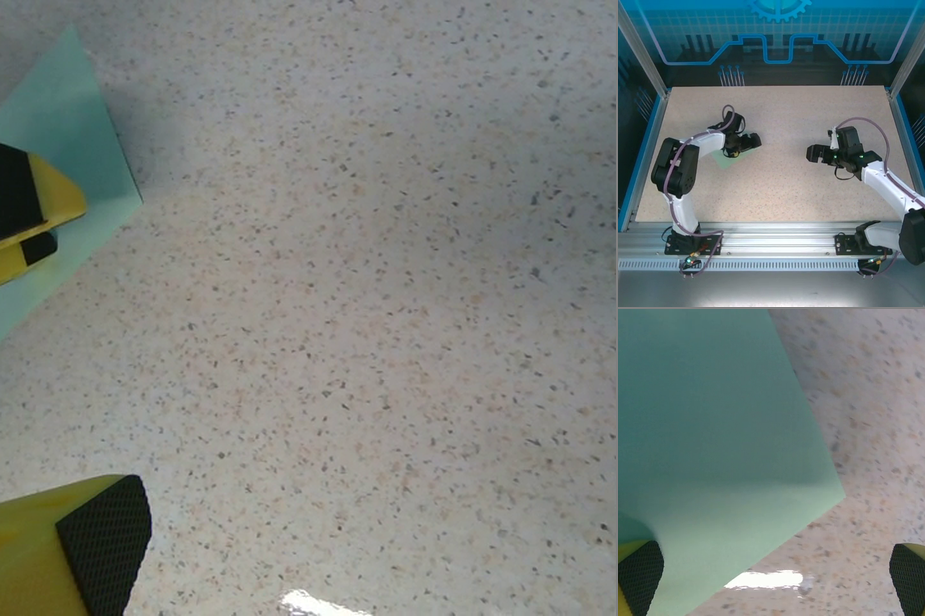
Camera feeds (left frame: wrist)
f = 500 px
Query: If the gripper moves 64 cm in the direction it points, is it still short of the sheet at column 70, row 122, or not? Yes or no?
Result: No.
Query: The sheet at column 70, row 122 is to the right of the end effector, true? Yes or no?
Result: No.
